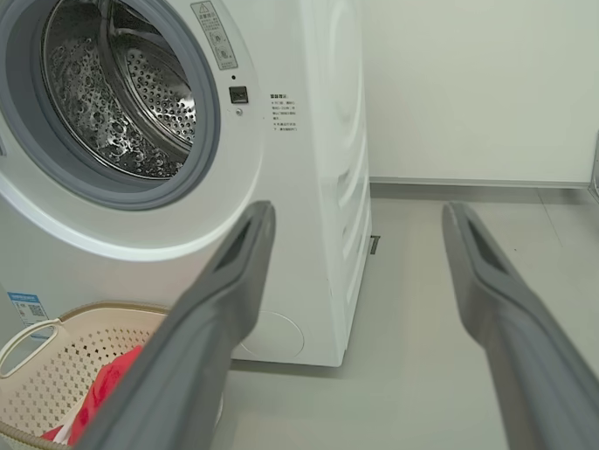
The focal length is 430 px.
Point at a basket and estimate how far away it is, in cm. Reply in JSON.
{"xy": [46, 368], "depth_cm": 60.5}
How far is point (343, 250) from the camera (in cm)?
66.8
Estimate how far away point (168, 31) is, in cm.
48.3
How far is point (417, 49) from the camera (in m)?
1.009
